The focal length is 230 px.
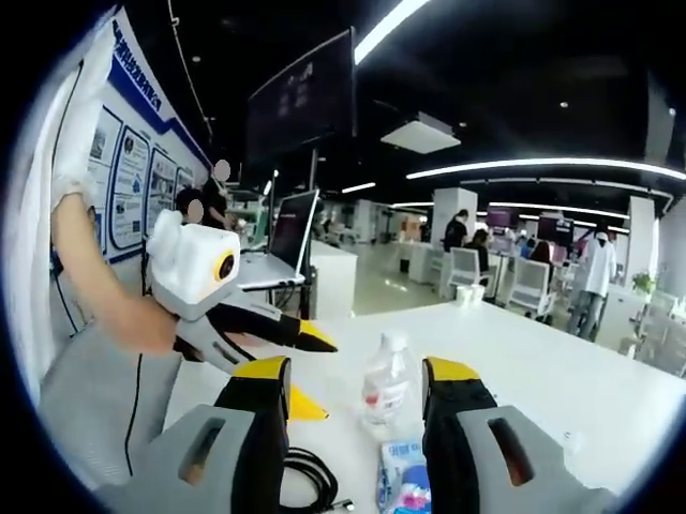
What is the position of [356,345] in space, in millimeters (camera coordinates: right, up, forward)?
(6, -220, 561)

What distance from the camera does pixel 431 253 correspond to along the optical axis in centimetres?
417.0

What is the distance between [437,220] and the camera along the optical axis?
5135mm

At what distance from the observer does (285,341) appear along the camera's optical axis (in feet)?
0.700

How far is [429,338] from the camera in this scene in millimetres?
615

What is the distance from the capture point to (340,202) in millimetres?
5031

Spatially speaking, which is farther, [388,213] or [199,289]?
[388,213]

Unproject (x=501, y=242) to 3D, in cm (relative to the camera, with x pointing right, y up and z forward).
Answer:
(225.5, 28.4, 294.0)

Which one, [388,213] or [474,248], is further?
[388,213]

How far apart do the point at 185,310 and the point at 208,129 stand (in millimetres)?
4544

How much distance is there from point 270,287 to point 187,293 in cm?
44.0

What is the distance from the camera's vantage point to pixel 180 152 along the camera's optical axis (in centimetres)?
234.4

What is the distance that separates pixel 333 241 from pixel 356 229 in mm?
571

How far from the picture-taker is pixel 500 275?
3.027m

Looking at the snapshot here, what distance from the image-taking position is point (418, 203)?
5.370 metres

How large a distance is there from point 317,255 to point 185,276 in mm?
1934

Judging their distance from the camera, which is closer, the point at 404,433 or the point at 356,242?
the point at 404,433
